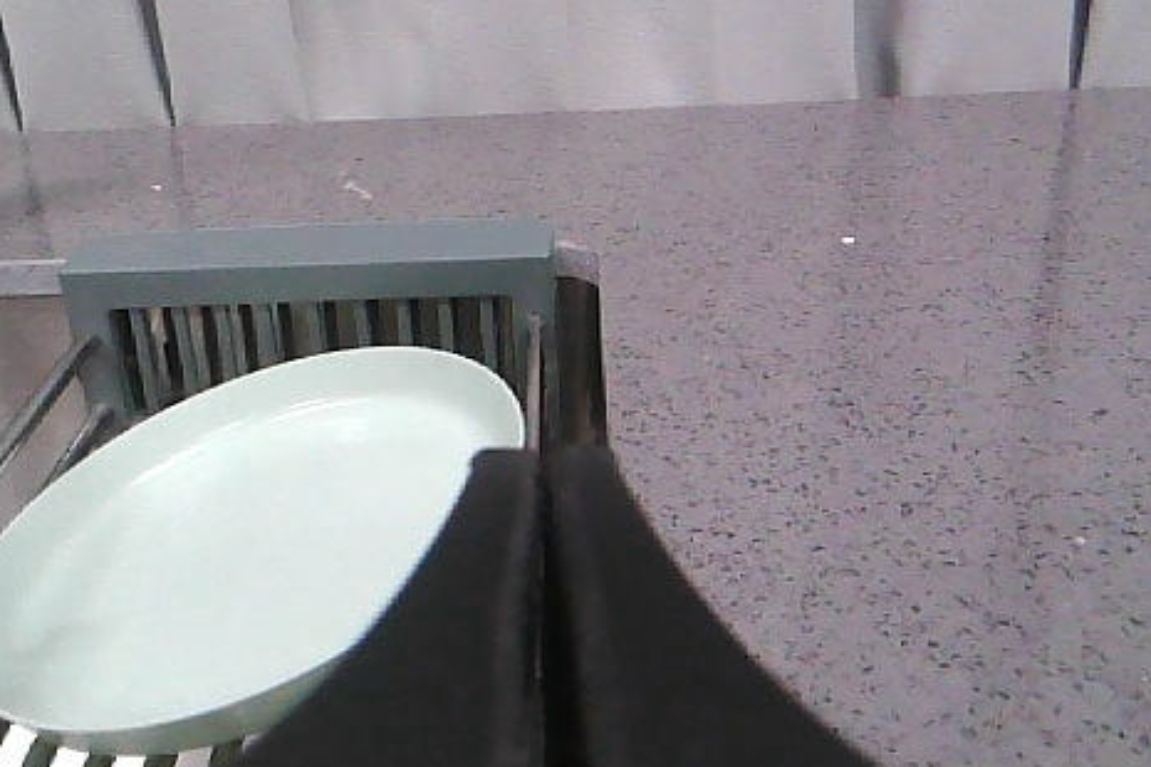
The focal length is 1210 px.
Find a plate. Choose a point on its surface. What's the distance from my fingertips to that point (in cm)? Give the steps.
Where the fingertips would meet: pixel (553, 537), depth: about 12.0 cm
Plate: pixel (169, 597), depth: about 37.4 cm
Ahead = object depth - fingertip depth = 37.4 - 12.0 = 25.4 cm
Right of the fingertips: about -11.8 cm
Down from the fingertips: about 8.2 cm
Straight-line distance = sqrt(ahead^2 + right^2 + down^2) = sqrt(25.4^2 + (-11.8)^2 + 8.2^2) = 29.2 cm
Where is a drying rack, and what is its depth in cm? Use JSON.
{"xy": [176, 312], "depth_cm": 49.9}
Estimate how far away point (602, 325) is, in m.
0.44
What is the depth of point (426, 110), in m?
0.67
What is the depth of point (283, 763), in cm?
6.5
